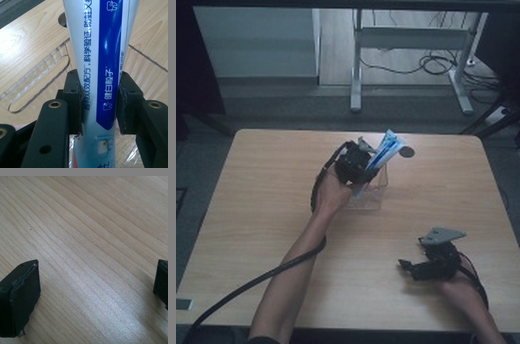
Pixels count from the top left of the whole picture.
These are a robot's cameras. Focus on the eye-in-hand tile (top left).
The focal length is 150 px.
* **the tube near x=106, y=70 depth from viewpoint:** 81 mm
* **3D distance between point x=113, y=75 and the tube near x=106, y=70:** 5 mm
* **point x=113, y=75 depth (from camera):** 82 mm
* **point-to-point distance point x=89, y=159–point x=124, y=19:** 80 mm
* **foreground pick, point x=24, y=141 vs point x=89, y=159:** Point x=24, y=141
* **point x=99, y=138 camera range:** 85 mm
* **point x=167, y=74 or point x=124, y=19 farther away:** Point x=167, y=74
